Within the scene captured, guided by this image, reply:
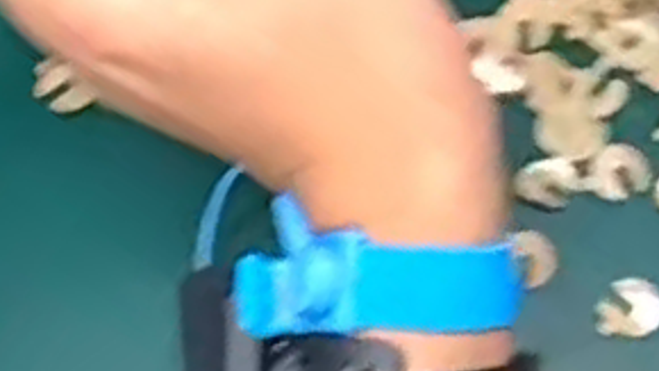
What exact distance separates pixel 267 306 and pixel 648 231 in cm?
15.3

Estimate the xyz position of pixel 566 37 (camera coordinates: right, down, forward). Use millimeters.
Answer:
(78, -49, 456)

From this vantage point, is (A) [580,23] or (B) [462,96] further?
(A) [580,23]

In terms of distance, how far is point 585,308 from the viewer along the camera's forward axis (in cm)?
42.0

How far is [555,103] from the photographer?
1.461ft

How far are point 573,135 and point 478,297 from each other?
0.125 metres

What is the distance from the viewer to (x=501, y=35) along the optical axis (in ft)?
1.488

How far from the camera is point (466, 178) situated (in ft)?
1.077

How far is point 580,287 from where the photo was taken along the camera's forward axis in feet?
1.387

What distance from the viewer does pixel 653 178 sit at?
1.427ft

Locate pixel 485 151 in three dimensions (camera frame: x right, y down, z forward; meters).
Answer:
(0.037, -0.008, 0.332)

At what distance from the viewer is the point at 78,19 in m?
0.333

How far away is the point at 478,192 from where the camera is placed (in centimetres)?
33.0

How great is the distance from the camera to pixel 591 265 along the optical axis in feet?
1.397

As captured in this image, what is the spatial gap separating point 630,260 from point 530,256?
0.030m

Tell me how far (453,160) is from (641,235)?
0.123 metres

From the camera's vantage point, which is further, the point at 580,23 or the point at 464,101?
the point at 580,23

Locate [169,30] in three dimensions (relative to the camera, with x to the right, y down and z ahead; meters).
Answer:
(-0.037, -0.036, 0.323)

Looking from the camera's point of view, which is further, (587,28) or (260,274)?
(587,28)

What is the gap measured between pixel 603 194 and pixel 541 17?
0.212ft

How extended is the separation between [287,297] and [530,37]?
0.166 m
